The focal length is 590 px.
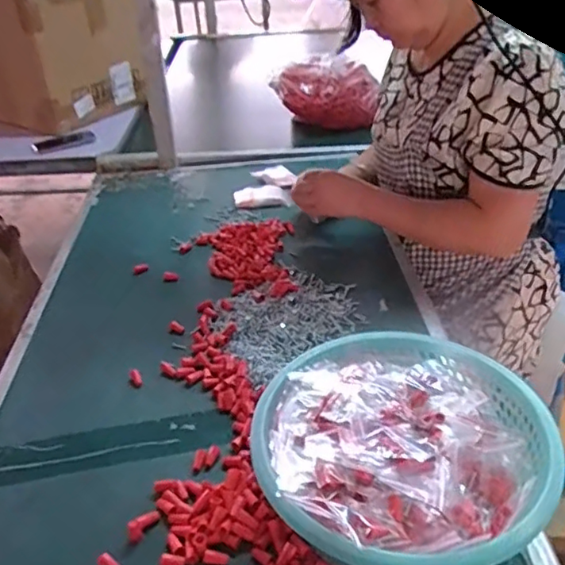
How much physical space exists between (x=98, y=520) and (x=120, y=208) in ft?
2.370

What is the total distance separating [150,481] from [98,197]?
2.594 ft

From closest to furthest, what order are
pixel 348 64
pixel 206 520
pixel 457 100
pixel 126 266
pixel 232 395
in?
pixel 206 520 → pixel 232 395 → pixel 457 100 → pixel 126 266 → pixel 348 64

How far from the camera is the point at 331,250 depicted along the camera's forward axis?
103.0 cm

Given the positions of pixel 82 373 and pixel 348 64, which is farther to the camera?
pixel 348 64

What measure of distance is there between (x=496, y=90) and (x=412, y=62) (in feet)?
0.697

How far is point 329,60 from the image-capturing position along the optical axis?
1.462m

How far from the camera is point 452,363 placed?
0.635m

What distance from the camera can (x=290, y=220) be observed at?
1102 millimetres

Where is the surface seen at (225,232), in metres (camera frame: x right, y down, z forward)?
(-0.101, -0.088, 1.055)

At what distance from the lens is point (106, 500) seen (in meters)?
0.607

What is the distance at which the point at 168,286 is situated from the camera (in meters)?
0.939

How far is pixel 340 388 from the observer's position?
0.590m

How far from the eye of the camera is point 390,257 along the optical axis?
38.45 inches

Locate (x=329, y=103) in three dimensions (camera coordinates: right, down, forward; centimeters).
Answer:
(11.7, -44.2, 146.4)

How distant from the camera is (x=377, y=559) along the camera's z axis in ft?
1.484

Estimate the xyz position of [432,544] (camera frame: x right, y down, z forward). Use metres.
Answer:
(0.116, 0.204, 0.460)

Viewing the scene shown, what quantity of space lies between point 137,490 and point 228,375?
7.24 inches

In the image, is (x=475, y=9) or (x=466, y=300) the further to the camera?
(x=466, y=300)

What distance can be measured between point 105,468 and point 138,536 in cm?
9.9

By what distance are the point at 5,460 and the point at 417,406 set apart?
46.0cm

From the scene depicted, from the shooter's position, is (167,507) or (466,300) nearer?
(167,507)

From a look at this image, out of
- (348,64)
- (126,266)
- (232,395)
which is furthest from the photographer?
(348,64)
